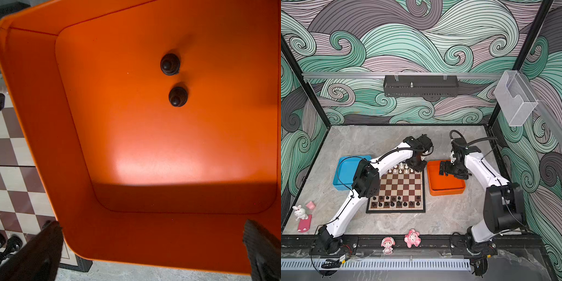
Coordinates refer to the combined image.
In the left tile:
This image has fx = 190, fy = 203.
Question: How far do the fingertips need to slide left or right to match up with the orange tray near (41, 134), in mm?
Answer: 87 millimeters left to line up with the orange tray near (41, 134).

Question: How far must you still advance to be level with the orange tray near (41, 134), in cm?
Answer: Approx. 6.8 centimeters.

